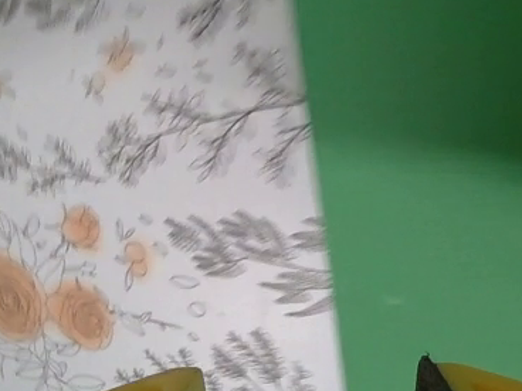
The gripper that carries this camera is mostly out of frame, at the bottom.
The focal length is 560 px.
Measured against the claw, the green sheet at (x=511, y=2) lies right.
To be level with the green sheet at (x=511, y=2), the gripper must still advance 8 cm.
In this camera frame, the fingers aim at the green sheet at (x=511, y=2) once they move up.
